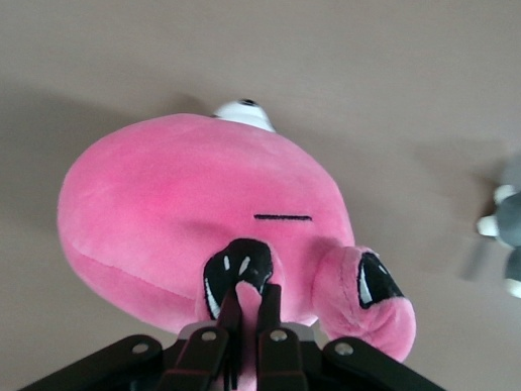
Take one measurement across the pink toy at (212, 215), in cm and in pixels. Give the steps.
Actual size ≈ 15.4 cm
Opposite edges: (59, 197), (352, 233)
Apparent size = √((352 − 59)² + (233 − 197)²) = 295 px
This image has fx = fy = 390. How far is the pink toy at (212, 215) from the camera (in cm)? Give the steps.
Distance from the camera = focal length × actual size / apparent size = 390 × 15.4 / 295 = 20.4 cm
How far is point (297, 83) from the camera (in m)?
0.56
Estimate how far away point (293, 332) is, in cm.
12.2
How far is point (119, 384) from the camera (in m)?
0.10
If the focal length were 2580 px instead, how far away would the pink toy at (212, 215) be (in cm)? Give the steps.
Distance from the camera = focal length × actual size / apparent size = 2580 × 15.4 / 295 = 134.7 cm
